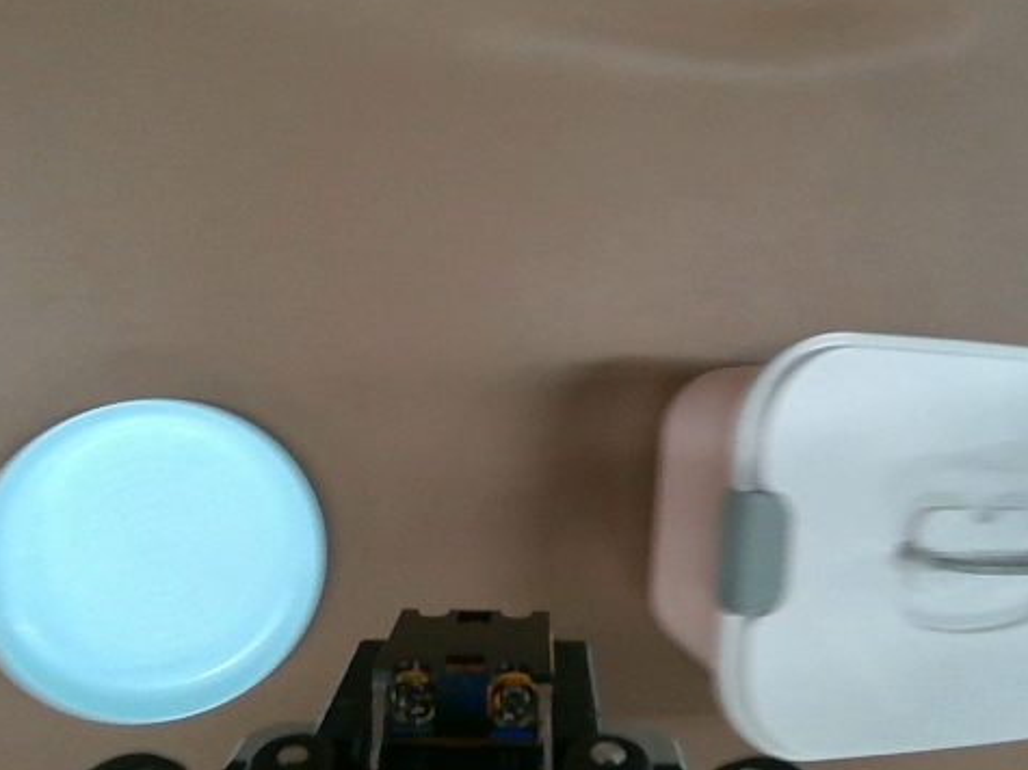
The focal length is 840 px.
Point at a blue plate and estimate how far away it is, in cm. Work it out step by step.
Pixel: (148, 548)
Edges: (143, 401), (143, 721)
Apparent size = 721 - 401 = 320 px
True size ≈ 18.5 cm
Distance = focal length * true size / apparent size = 840 * 18.5 / 320 = 48.6 cm
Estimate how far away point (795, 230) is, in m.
0.607
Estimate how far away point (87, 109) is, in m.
0.464
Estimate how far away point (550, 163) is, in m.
0.548
